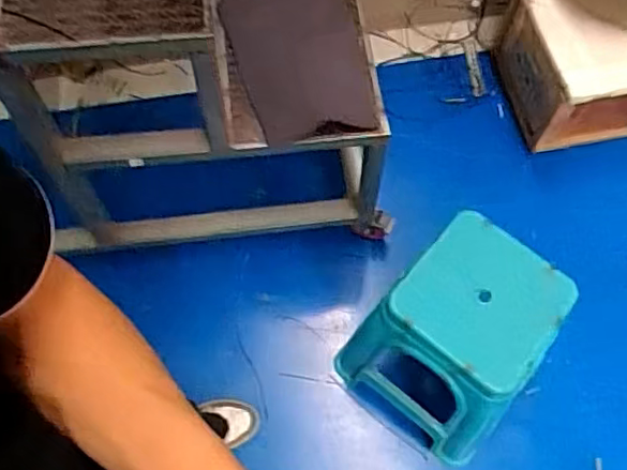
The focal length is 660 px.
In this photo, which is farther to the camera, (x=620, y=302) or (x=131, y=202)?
(x=620, y=302)

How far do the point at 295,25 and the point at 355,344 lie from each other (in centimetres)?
70.0

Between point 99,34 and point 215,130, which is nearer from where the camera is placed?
point 99,34

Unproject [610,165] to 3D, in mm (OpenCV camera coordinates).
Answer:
(801, -188, 1725)

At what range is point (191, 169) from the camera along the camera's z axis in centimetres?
143.1

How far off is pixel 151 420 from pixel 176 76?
4.799 feet

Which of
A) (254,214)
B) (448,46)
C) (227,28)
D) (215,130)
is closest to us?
(215,130)

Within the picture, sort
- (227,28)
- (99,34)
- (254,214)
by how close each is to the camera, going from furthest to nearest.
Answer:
(254,214)
(227,28)
(99,34)

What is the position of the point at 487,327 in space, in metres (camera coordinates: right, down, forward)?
(0.305, 0.162, 1.141)

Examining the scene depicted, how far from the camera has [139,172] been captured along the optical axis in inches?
55.94

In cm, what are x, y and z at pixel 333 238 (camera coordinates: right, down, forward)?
(5.2, 0.8, 165.0)

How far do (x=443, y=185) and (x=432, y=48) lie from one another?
1.343 feet

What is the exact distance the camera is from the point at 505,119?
1820 millimetres

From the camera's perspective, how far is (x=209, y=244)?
158.7 cm

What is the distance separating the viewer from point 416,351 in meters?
1.170

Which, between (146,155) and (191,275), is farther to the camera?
(191,275)

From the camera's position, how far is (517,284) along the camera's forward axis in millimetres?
1159

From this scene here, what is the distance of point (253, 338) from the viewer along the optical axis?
1547 millimetres

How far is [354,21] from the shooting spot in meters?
1.301

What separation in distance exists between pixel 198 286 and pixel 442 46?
3.180 ft

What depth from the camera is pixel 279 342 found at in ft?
5.070

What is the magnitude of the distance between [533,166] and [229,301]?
88.7 centimetres

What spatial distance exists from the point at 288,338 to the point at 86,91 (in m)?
0.864
